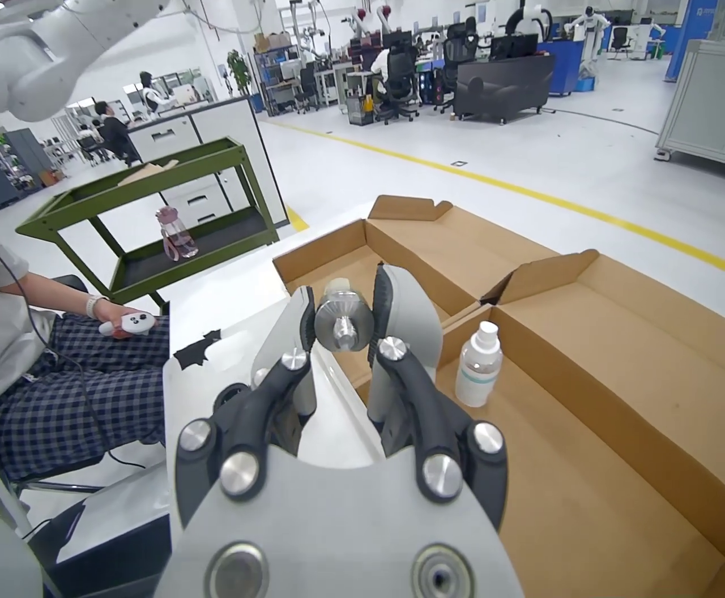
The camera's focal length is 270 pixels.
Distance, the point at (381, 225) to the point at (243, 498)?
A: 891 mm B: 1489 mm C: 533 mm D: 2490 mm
C
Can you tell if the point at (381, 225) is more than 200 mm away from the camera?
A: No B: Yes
B
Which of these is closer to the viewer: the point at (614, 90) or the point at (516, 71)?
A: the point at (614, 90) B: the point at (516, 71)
B
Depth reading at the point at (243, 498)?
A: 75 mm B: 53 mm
B
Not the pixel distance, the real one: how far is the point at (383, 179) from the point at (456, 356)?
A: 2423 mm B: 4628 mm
A
